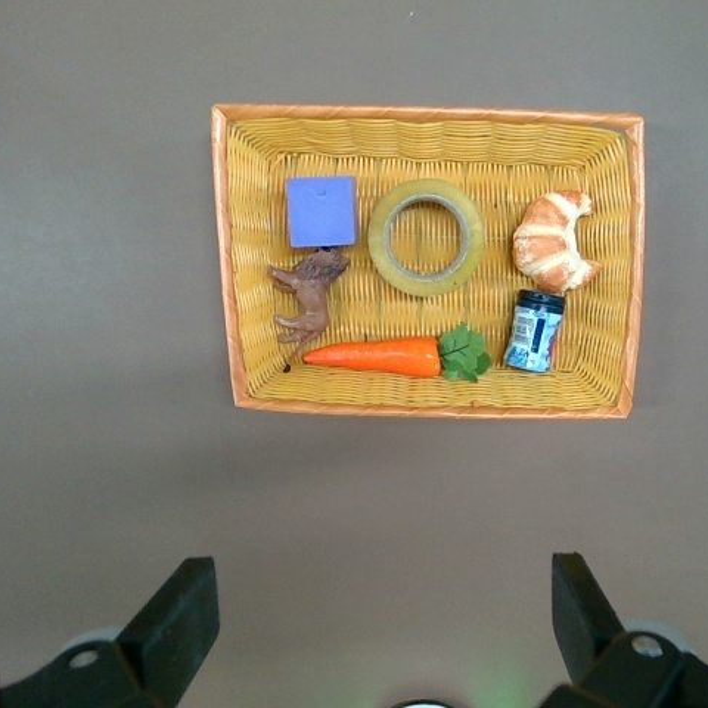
### If a vertical line is drawn on the image halfway between the purple cube at pixel (323,220) and the tape, is the purple cube at pixel (323,220) to its right or left?
Left

### To bring the purple cube at pixel (323,220) and the gripper together by moving only the purple cube at pixel (323,220), which way should it go in the camera view: left or right?
Right

